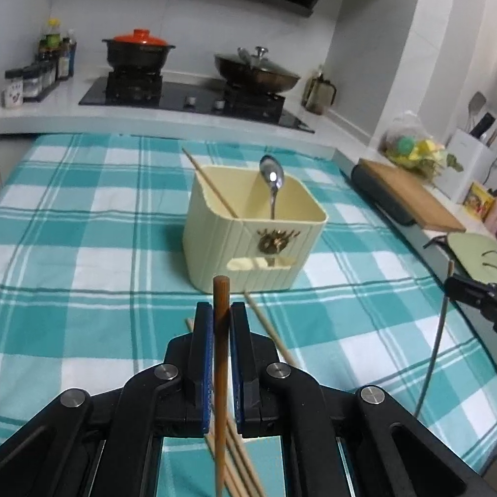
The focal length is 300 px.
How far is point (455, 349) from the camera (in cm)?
37.8
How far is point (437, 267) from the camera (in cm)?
51.7
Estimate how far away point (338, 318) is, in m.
0.40
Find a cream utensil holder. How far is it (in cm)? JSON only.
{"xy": [252, 236], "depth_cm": 33.9}
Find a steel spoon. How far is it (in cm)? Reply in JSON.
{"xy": [272, 184], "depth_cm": 42.7}
